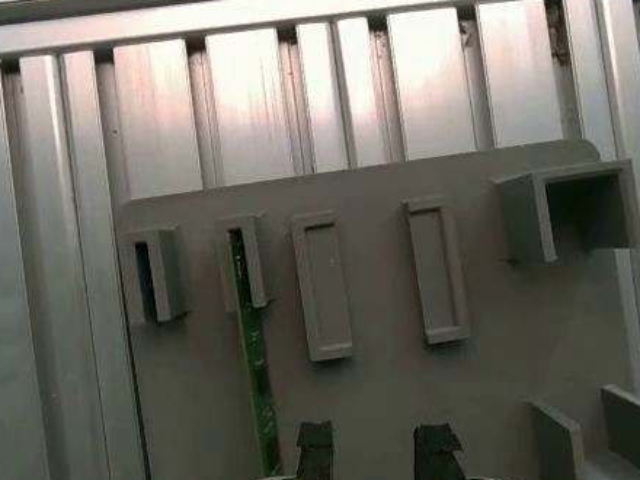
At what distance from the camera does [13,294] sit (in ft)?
0.810

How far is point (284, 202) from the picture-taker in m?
0.240

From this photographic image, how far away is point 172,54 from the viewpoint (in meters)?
0.248

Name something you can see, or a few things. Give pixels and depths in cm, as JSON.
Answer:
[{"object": "small gray holder", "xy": [246, 255], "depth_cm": 21.8}]

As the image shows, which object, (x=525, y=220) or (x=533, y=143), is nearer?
(x=525, y=220)

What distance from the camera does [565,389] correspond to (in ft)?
0.790

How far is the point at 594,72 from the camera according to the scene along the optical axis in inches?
9.81

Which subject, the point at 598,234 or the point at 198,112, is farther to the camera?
the point at 198,112

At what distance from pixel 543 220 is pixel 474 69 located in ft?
0.281

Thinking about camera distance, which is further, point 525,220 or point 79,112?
point 79,112

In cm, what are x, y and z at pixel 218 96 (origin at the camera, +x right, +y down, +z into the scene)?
(-4.3, -6.2, 24.8)

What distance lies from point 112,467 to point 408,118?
0.195 m

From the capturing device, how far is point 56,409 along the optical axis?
24.7cm

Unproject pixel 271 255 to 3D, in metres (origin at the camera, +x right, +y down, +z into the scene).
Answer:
(-0.020, 0.006, 0.238)

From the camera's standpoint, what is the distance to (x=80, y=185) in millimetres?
248

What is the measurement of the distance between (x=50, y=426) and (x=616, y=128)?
278mm

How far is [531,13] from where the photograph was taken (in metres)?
0.249

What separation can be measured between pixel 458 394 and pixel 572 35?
0.540 ft
